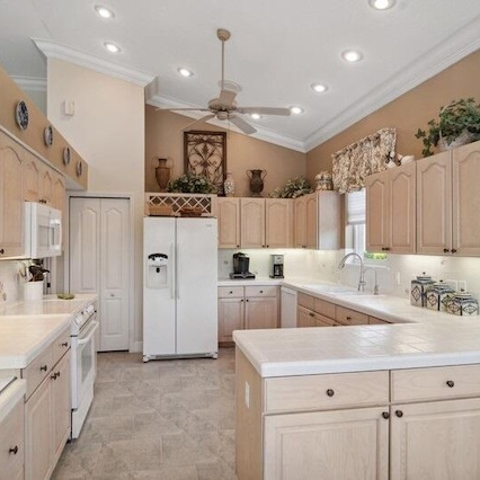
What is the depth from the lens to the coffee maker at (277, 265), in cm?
572.5
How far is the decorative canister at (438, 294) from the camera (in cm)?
288.9
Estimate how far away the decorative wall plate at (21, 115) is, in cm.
259.0
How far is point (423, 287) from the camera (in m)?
3.109
